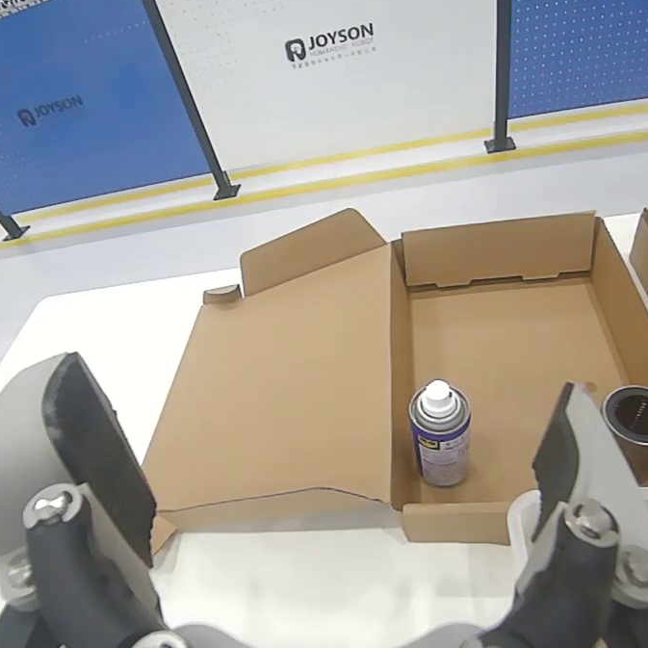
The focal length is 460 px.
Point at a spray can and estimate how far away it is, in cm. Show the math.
Location: (439, 412)
Edge pixels: (412, 433), (468, 433)
Size in pixels = 468 - 412 = 56 px
Actual size ≈ 3.9 cm
Distance from the camera = focal length · actual size / size in pixels = 460 · 3.9 / 56 = 32.0 cm
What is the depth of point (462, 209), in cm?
195.7
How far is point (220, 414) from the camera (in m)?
0.475
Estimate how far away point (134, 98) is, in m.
2.259
